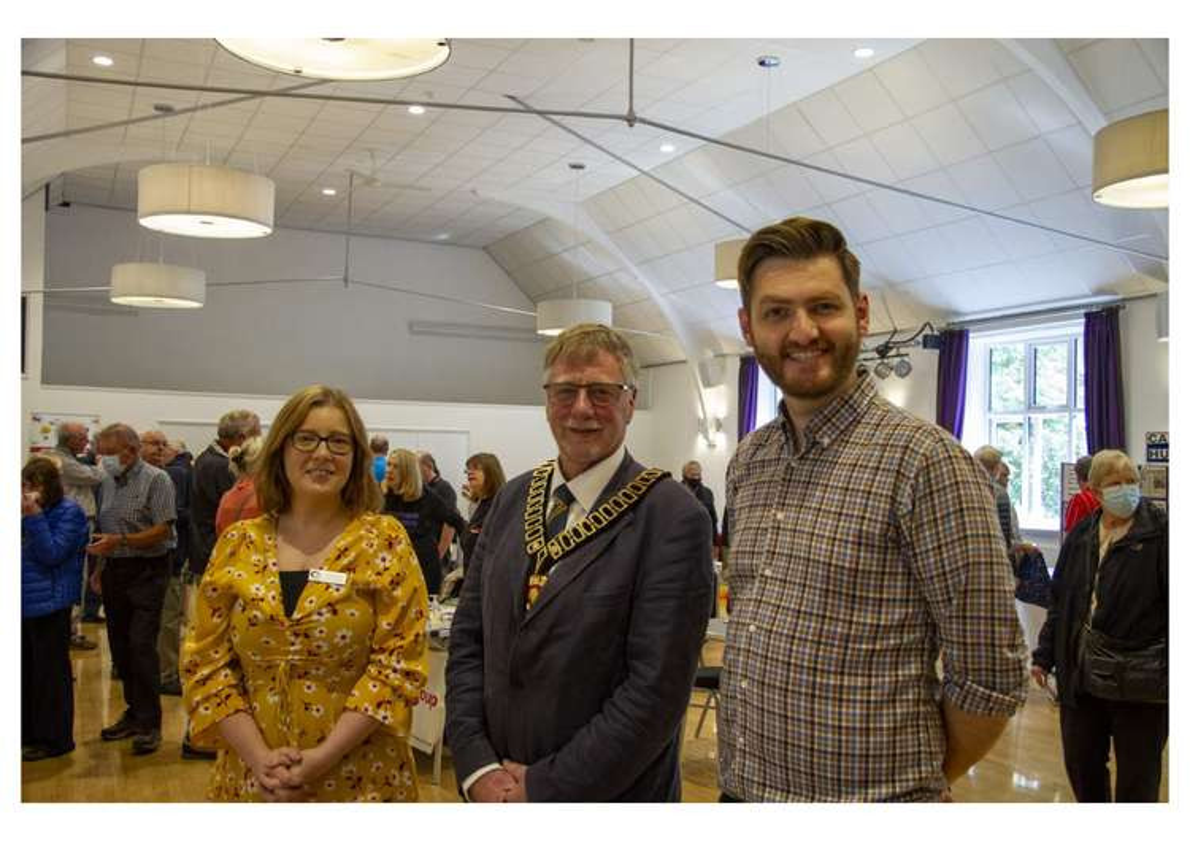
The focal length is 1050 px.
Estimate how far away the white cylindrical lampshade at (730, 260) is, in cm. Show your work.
Opposite edges: (731, 238), (722, 288)
True size ~ 40.4 cm
Apparent size = sqrt((731 - 722)**2 + (288 - 238)**2) = 51 px
Depth = focal length * true size / apparent size = 1050 * 40.4 / 51 = 831.8 cm
